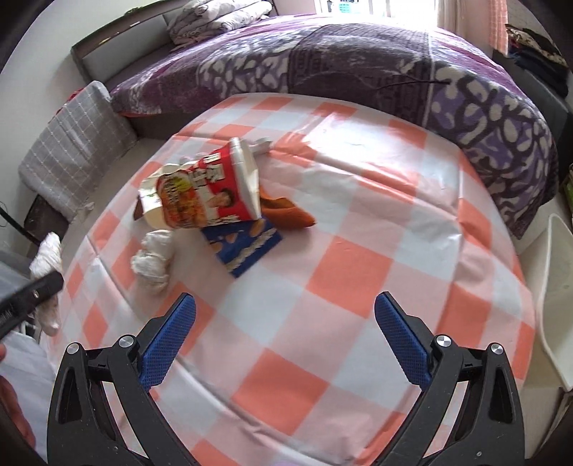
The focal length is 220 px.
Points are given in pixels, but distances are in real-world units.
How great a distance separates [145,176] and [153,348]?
1.064 feet

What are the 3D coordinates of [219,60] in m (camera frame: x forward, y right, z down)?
(0.394, -0.163, -0.421)

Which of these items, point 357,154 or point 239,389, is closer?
point 239,389

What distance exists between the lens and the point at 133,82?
2.204 feet

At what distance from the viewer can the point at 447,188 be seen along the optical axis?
7.47 inches

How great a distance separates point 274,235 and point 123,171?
111.0cm

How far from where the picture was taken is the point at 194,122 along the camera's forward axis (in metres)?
0.36

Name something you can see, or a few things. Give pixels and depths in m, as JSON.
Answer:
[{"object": "blue snack packet", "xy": [247, 251], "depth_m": 0.189}]

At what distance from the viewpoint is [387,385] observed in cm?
12.2

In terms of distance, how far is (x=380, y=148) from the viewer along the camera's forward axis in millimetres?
230

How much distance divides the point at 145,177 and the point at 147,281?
0.20 m

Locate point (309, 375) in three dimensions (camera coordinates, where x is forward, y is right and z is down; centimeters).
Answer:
(13.8, 1.7, 10.4)

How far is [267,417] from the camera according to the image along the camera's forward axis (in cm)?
12.4

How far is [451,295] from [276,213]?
16.8 centimetres

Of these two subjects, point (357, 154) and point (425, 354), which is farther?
point (357, 154)

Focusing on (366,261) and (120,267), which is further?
(120,267)

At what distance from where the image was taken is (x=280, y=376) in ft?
0.46

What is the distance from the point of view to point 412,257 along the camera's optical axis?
16.5 centimetres
